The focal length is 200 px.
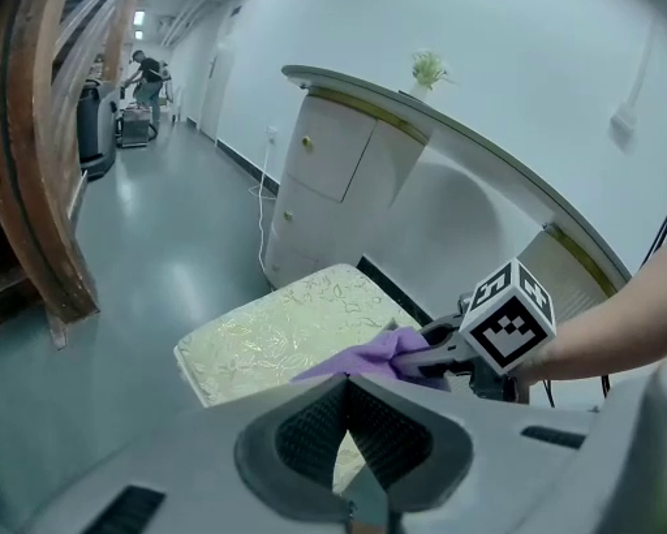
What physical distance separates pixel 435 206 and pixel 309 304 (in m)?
0.776

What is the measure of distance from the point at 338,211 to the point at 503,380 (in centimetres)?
51.3

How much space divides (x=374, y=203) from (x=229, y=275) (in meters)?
0.667

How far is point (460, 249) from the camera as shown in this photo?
772 millimetres

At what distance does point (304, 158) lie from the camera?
0.487 m

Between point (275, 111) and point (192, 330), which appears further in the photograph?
point (275, 111)

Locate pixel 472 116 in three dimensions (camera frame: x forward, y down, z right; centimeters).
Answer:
(58.8, -62.5, 55.2)

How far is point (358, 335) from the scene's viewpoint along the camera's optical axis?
0.281 meters

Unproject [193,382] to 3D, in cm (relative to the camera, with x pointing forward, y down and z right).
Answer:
(17.8, 12.9, -16.2)

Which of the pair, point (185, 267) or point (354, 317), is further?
point (185, 267)

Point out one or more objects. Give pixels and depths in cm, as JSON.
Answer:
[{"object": "cloth", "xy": [358, 360], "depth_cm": 22.2}, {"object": "seat", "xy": [282, 332], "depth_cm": 24.2}]

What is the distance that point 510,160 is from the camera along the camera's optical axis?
0.229 meters

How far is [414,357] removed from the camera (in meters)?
0.217

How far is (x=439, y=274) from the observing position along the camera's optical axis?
862mm

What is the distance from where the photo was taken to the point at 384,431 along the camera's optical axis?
65mm

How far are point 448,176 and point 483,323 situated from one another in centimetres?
81.2

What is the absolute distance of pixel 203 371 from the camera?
17.7 cm

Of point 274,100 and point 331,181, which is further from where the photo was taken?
point 274,100
